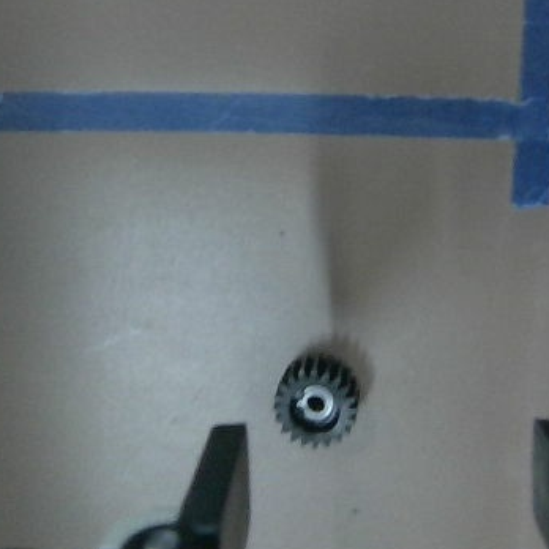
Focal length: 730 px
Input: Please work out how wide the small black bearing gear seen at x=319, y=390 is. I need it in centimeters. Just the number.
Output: 2.2
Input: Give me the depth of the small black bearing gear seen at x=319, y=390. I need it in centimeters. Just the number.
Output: 19.1
